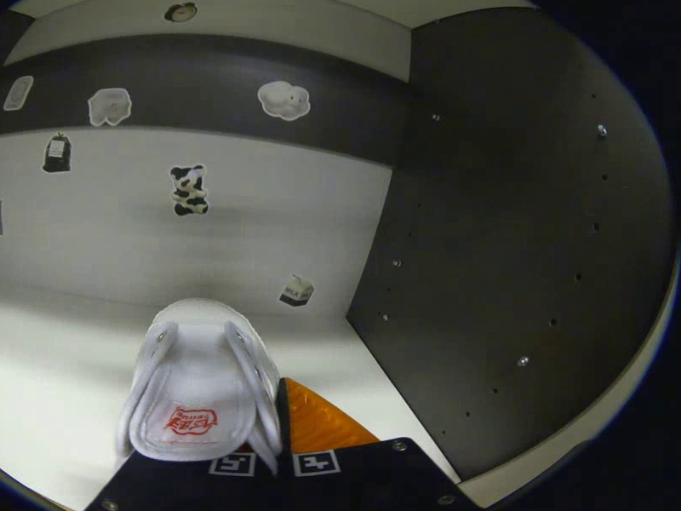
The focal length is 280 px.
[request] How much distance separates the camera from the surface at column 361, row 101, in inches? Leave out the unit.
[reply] 9.4
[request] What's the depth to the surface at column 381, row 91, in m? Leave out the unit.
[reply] 0.241
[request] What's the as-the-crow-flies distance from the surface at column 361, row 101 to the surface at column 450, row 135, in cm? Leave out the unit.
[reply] 9.9
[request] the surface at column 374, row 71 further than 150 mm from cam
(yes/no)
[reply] Yes.
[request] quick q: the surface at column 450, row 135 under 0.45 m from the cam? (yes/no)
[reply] Yes.
